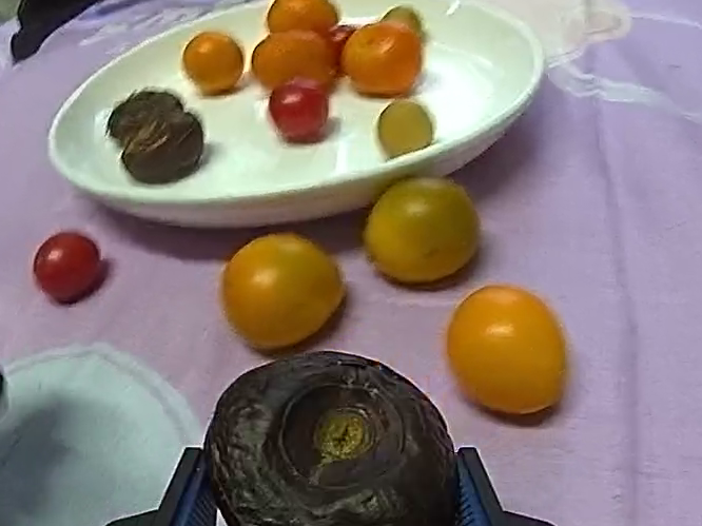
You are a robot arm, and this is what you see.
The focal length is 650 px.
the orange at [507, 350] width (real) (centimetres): 3
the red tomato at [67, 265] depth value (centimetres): 25
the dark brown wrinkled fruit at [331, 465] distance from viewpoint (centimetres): 11
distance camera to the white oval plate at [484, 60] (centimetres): 34
